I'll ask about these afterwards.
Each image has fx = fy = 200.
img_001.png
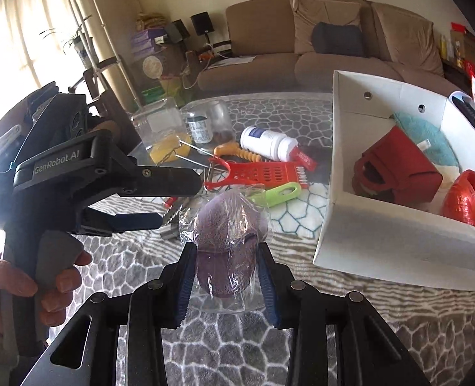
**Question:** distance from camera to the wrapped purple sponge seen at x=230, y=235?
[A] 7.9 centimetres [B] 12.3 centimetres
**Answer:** [B]

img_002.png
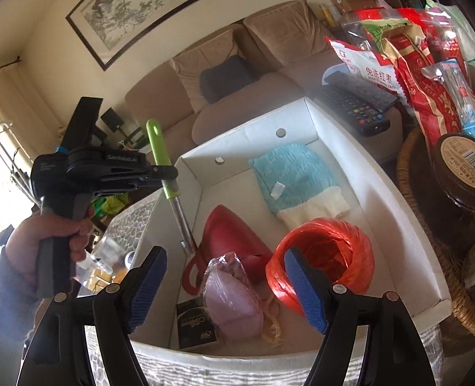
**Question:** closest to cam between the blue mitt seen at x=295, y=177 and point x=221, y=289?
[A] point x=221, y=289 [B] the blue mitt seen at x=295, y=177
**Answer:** [A]

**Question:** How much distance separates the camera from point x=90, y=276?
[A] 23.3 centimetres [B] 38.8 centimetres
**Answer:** [B]

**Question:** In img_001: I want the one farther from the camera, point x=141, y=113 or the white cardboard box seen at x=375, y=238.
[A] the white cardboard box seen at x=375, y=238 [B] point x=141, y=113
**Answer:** [B]

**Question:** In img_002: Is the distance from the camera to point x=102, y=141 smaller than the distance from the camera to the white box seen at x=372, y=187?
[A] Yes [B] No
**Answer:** [B]

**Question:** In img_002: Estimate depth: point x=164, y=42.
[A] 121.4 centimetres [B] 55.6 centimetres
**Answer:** [A]

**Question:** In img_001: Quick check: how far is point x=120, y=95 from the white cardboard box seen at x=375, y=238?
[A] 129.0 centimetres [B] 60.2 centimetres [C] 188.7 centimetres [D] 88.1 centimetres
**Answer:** [C]

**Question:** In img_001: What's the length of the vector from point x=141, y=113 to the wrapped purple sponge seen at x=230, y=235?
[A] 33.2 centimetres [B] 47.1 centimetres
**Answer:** [A]

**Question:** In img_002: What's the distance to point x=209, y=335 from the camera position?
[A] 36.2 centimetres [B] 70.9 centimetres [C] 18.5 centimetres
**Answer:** [C]

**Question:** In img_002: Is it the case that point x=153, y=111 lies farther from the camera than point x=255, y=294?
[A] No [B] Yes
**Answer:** [B]

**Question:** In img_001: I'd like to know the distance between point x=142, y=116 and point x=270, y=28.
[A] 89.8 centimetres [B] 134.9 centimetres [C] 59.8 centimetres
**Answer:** [B]

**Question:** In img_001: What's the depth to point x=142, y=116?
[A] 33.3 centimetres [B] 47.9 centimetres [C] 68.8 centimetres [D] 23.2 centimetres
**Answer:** [A]

